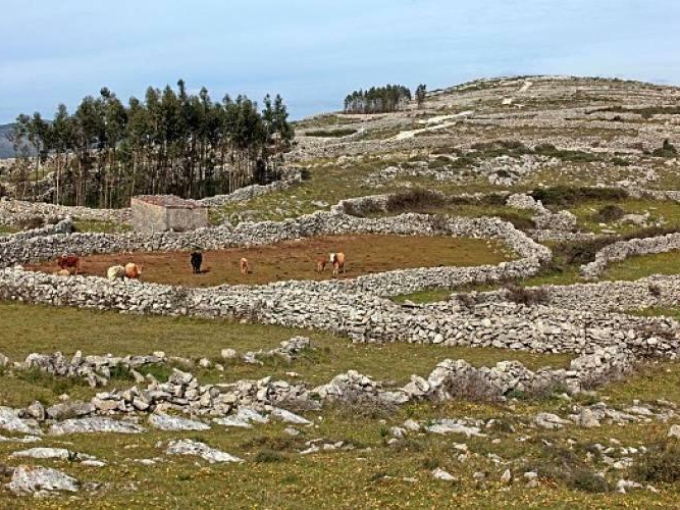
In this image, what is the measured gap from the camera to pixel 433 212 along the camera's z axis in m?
70.1

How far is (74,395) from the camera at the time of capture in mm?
21169

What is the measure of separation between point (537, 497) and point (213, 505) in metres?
6.14

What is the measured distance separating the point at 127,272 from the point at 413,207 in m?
36.9

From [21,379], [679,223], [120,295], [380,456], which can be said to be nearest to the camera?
[380,456]

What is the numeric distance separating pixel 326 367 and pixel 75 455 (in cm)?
1310

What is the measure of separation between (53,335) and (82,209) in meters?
41.1

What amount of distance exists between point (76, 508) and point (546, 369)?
18086 mm

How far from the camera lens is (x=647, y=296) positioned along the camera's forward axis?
135 feet

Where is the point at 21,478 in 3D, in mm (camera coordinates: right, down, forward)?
(-5508, 3875, 13287)

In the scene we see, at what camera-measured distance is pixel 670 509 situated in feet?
47.1

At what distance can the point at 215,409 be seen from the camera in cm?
2050

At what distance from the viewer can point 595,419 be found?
21.5 meters

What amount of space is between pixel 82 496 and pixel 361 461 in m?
6.04

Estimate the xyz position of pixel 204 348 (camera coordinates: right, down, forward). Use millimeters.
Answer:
(-5101, 3510, 28898)

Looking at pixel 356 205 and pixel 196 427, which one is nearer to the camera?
pixel 196 427

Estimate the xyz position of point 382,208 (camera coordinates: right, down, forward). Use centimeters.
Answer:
(402, -436, 7227)

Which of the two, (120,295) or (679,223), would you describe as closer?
(120,295)

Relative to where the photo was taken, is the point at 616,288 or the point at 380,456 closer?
the point at 380,456

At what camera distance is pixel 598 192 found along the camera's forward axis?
7819cm

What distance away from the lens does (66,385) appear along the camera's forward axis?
21.9m

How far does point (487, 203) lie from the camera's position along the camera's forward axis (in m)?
75.3

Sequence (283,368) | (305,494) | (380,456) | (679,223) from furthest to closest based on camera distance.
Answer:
(679,223)
(283,368)
(380,456)
(305,494)
